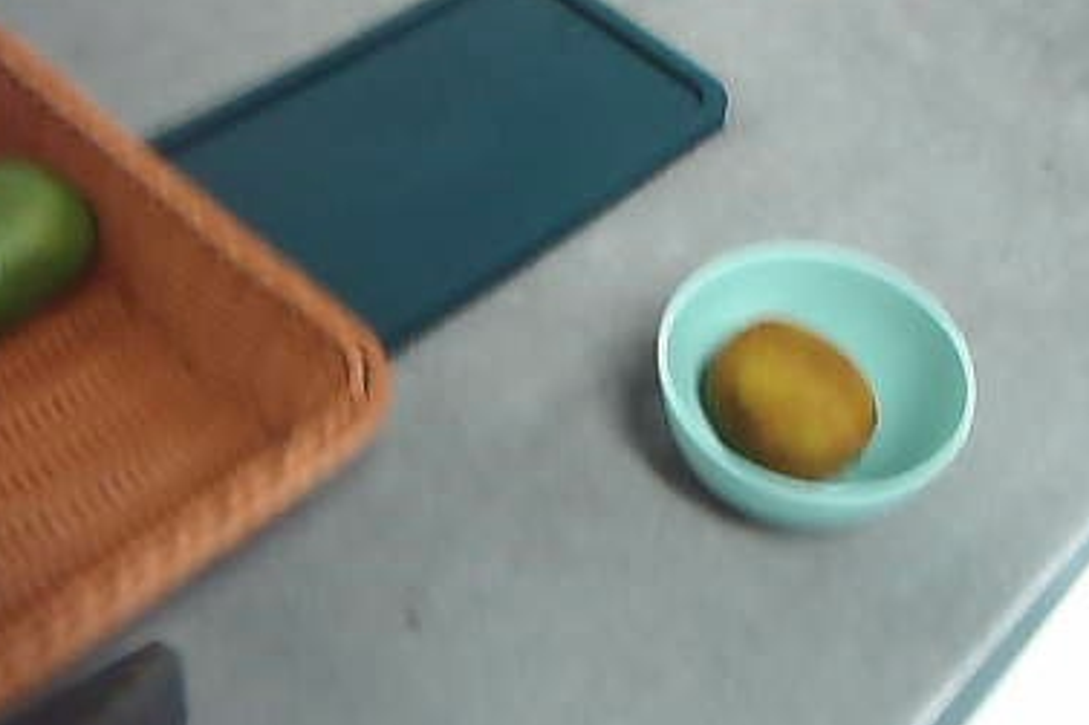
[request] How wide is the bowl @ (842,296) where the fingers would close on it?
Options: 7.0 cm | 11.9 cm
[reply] 11.9 cm
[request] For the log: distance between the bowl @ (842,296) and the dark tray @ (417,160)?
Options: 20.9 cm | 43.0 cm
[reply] 20.9 cm
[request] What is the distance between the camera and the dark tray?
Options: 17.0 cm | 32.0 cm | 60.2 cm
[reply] 60.2 cm
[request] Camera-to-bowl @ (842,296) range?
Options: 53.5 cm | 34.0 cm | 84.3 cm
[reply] 53.5 cm
